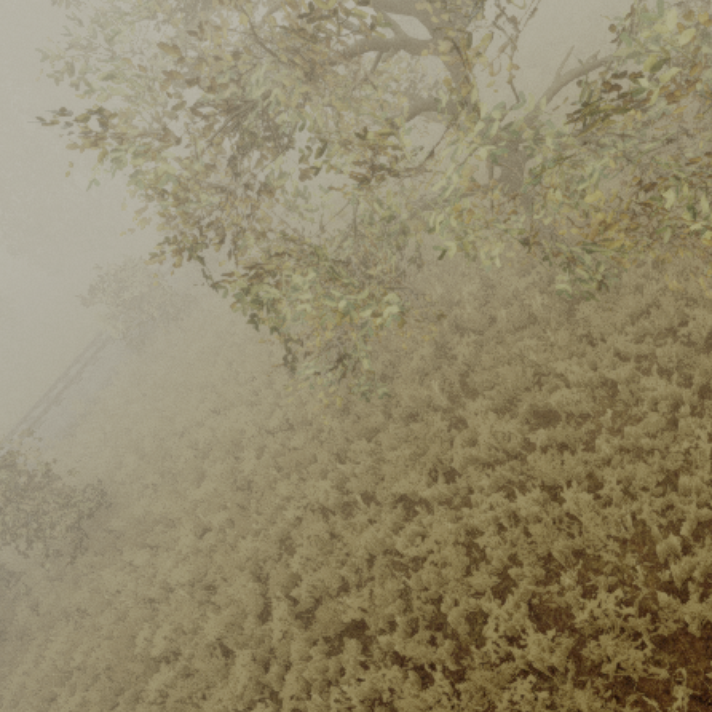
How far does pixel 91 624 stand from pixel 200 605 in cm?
296

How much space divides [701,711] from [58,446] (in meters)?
19.0

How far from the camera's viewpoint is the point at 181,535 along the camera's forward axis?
11.3 m

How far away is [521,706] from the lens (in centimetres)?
534

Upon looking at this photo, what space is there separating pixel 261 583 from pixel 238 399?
5648 mm

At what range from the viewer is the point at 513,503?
6.75 metres

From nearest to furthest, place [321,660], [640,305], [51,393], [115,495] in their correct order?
[321,660] → [640,305] → [115,495] → [51,393]

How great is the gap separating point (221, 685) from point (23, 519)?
23.6 feet

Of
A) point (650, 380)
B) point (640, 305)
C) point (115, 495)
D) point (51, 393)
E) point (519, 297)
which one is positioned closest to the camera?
point (650, 380)

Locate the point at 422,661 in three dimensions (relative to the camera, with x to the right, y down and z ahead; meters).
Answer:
(0.85, 3.90, 6.16)

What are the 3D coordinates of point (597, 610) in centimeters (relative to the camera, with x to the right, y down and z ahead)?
(272, 287, 526)

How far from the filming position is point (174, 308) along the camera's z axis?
1987cm

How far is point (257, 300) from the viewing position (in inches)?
255

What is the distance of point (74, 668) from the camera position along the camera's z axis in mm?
10802

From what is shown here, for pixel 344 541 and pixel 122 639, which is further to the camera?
pixel 122 639

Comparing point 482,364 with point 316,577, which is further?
point 482,364

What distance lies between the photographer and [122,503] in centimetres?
1350

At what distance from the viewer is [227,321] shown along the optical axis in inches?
694

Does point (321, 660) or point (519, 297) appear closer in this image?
point (321, 660)

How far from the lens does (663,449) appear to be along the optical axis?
640 cm

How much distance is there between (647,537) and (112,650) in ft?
32.1

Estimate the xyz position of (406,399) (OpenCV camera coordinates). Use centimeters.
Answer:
(99, 86, 957)

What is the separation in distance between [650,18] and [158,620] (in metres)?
11.7
